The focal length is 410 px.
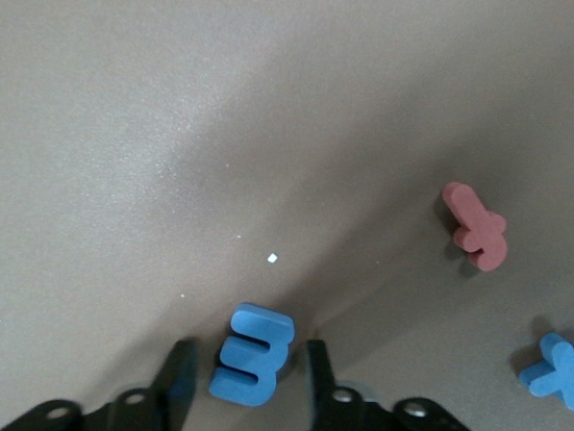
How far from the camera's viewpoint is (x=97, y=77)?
0.138 metres

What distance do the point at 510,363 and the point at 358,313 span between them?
65mm

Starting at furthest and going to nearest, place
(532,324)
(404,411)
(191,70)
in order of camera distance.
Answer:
1. (532,324)
2. (191,70)
3. (404,411)

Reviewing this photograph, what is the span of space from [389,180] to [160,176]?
0.272ft

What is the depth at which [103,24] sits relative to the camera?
136 mm

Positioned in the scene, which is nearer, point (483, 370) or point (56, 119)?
point (56, 119)

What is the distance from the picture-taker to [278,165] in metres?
0.146

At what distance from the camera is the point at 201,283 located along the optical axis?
0.152 metres

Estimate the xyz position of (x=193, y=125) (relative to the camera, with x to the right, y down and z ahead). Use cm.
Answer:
(-3.4, -3.2, 14.3)

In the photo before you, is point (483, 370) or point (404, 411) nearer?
point (404, 411)

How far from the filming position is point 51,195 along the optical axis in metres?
0.144

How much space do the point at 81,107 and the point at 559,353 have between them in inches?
7.77

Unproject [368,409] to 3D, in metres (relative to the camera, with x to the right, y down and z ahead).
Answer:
(0.023, 0.056, 0.117)

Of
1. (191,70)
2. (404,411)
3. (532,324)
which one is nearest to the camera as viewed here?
(404,411)

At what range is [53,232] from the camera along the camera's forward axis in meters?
0.146

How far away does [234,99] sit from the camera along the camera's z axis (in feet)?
0.465

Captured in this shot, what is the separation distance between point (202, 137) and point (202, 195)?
2.1 centimetres

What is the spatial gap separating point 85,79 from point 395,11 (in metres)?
0.111

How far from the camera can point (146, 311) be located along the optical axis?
6.00 inches

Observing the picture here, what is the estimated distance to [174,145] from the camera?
0.143m

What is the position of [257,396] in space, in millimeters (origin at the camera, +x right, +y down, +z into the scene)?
(-11, 68, 152)

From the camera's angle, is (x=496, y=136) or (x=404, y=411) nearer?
(x=404, y=411)
